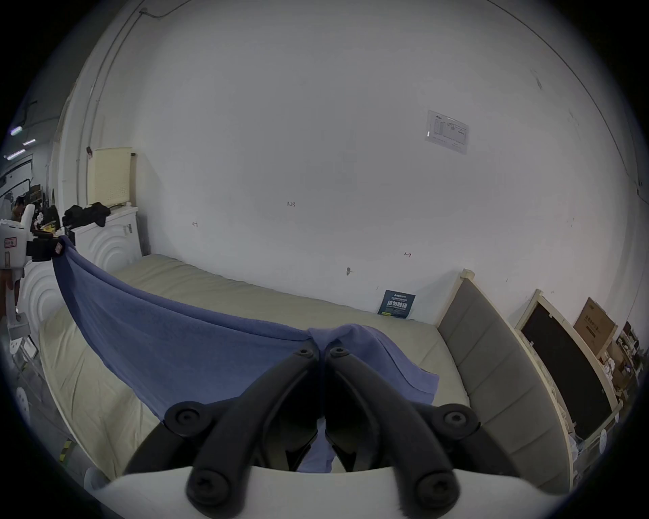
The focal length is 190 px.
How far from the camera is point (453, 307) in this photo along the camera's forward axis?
0.81 metres

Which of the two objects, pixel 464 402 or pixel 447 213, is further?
pixel 447 213

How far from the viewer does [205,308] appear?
754 millimetres

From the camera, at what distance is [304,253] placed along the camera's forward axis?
3.222 feet

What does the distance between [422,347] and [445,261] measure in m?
0.45

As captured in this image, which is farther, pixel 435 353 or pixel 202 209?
pixel 202 209

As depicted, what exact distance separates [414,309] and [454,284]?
267 millimetres

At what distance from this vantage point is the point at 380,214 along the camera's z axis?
847 millimetres

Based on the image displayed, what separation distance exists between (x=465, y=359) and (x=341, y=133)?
110.9 cm

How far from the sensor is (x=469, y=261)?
2.746 ft

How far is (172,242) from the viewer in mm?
1117

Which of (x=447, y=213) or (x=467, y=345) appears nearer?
(x=467, y=345)

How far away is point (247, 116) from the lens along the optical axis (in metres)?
0.75

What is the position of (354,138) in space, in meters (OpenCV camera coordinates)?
(0.132, -0.540, 0.737)

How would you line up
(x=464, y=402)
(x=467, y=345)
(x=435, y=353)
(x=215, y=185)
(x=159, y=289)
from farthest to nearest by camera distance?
(x=215, y=185) → (x=159, y=289) → (x=435, y=353) → (x=467, y=345) → (x=464, y=402)

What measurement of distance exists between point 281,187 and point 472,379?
1.18m

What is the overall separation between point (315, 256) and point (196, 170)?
0.89 m

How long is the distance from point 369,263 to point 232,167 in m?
0.88

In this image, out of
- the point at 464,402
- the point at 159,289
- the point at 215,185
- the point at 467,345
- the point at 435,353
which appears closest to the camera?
the point at 464,402

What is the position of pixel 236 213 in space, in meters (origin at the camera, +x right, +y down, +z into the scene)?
(-0.481, -0.253, 0.956)

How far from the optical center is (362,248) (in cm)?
92.3

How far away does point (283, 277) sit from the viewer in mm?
1051

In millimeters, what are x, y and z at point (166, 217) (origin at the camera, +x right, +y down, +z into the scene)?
(-1137, -307, 1051)
